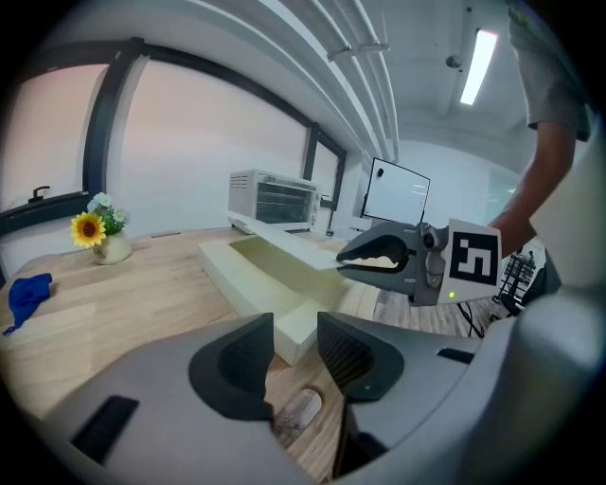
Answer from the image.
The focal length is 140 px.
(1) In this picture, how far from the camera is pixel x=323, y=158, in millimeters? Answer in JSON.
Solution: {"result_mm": 1691}
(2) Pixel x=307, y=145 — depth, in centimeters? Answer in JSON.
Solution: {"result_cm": 138.6}
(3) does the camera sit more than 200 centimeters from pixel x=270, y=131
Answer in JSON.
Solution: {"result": false}
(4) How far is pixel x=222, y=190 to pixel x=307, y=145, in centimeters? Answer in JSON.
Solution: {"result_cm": 105.5}
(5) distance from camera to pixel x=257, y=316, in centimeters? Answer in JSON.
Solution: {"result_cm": 9.2}
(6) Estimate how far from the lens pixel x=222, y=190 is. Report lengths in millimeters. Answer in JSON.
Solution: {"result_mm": 918}
